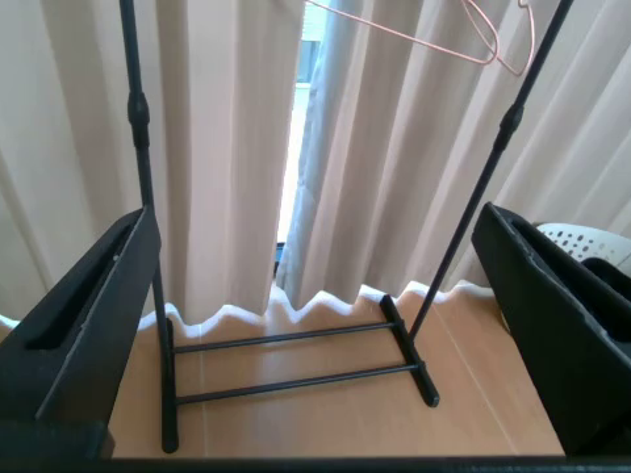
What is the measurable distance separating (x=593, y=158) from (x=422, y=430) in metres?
0.948

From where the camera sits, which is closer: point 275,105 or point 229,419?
point 275,105

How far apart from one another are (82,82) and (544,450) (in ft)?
4.875

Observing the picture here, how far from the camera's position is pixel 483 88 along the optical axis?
1.046 metres

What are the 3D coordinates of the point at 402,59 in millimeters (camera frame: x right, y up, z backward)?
(187, 383, -943)

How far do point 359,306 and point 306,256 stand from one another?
370mm

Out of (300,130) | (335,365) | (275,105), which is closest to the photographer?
(275,105)

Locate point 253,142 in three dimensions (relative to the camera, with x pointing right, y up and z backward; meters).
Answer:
(-0.150, 0.225, -1.023)

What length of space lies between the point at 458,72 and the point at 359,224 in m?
0.468

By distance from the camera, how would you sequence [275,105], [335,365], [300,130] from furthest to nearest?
[335,365]
[300,130]
[275,105]

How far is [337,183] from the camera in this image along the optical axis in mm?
1157

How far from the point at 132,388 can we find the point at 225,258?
44.9 cm

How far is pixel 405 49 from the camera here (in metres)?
0.933

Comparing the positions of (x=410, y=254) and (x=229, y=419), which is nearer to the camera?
(x=229, y=419)

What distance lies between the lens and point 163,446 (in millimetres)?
1063

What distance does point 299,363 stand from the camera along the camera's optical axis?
4.326ft

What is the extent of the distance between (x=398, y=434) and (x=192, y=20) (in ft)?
3.709

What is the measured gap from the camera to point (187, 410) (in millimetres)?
1156

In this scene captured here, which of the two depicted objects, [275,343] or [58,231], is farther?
[275,343]

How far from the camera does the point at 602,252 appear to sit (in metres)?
1.525

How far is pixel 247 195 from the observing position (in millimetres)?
1120

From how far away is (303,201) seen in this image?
1163 mm

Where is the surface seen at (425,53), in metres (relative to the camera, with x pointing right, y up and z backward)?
(0.241, 0.406, -0.967)
